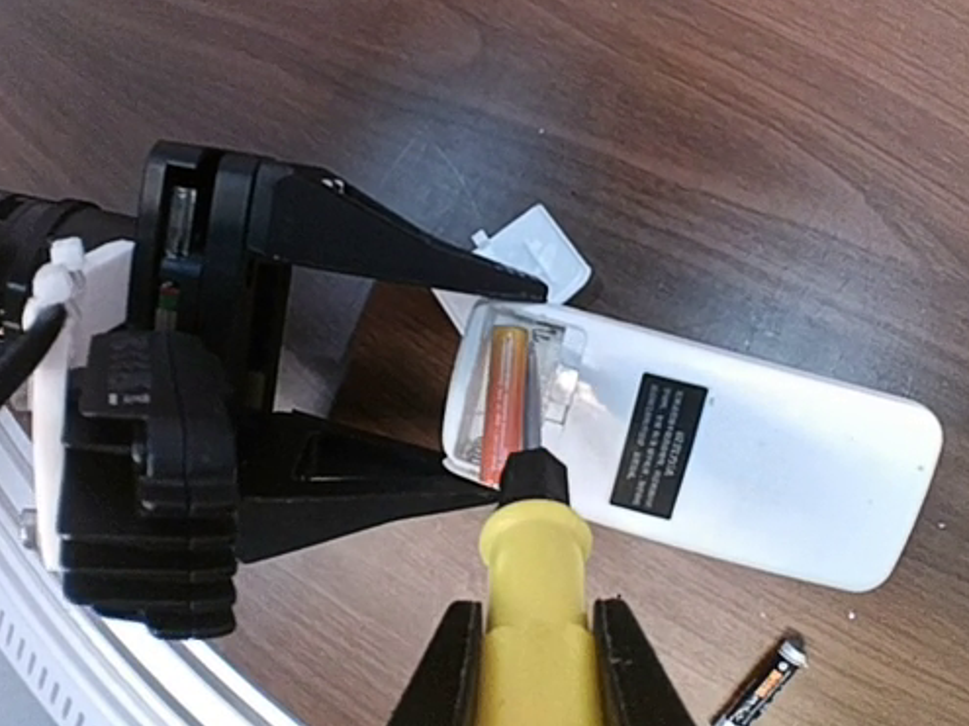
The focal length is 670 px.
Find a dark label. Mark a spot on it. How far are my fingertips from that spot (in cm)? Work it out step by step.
Where the fingertips would meet: at (536, 631), depth ≈ 9.2 cm
Dark label: at (662, 425), depth ≈ 16.2 cm
Ahead = object depth − fingertip depth = 16.2 − 9.2 = 7.0 cm
Right of the fingertips ≈ 3.3 cm
Down from the fingertips ≈ -1.7 cm
Straight-line distance = √(ahead² + right² + down²) = √(7.0² + 3.3² + (-1.7)²) = 7.9 cm
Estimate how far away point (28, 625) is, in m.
0.25
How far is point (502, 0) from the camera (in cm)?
25.5
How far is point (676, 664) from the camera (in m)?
0.19
